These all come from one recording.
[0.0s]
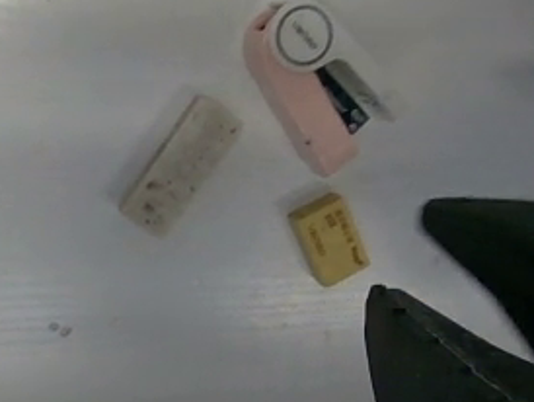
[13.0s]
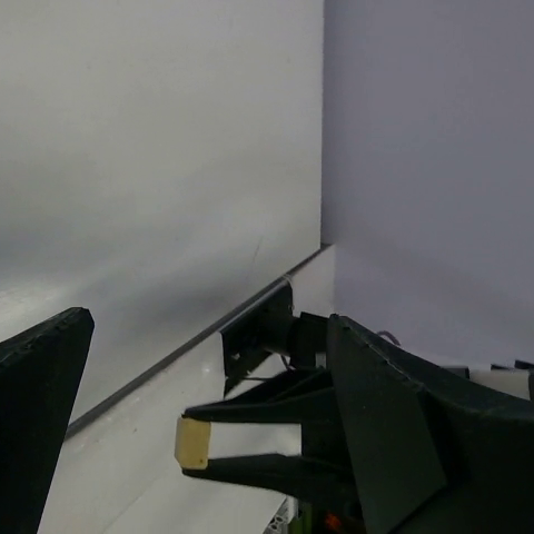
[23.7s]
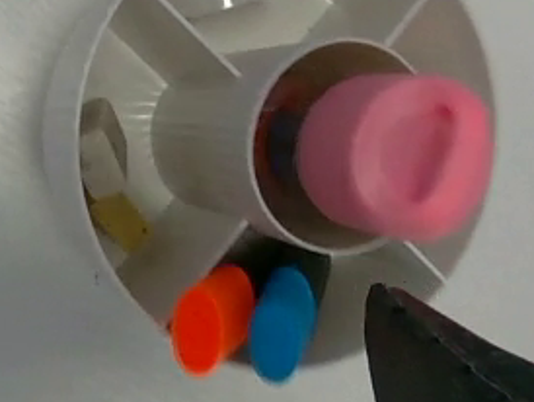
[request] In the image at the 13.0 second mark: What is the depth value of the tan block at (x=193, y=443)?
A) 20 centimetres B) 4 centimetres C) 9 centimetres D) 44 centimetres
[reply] A)
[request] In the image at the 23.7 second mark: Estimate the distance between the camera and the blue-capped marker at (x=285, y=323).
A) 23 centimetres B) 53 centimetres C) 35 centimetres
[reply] A)
